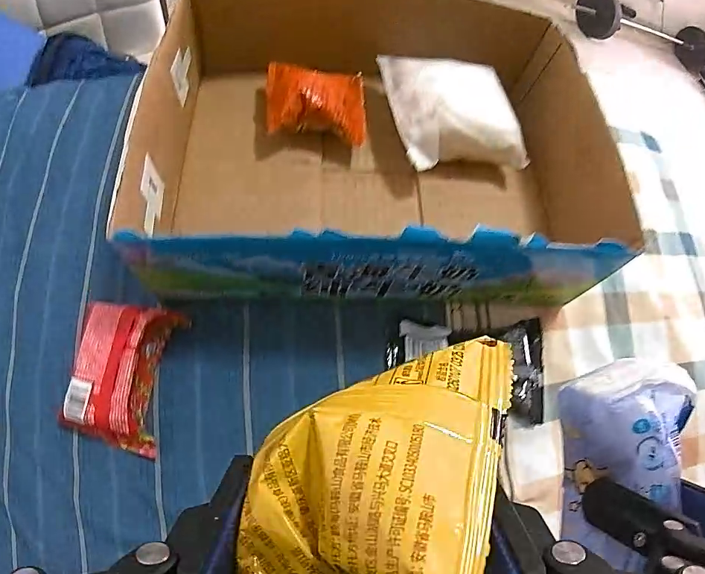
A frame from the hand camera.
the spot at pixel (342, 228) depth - 0.364 m
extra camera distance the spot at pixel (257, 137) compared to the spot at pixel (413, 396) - 0.296 m
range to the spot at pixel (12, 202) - 0.335 m
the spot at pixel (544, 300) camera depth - 0.351 m
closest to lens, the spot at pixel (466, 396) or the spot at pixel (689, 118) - the spot at pixel (466, 396)
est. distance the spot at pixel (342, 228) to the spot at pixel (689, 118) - 2.404 m
